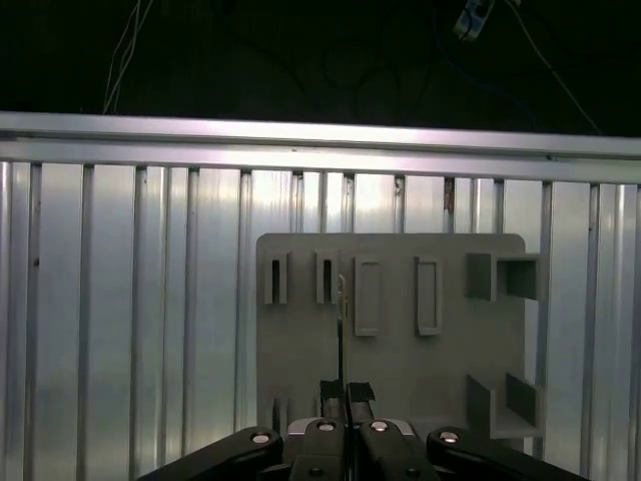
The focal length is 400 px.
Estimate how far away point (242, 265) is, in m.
0.31
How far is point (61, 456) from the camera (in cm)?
30.2
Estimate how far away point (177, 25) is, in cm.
112.8
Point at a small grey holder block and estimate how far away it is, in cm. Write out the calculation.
Pixel: (517, 420)
Edges: (466, 405), (541, 405)
Apparent size = 541 - 466 = 75 px
Actual size: about 5.1 cm
Distance from the camera = focal length * actual size / apparent size = 400 * 5.1 / 75 = 27.2 cm
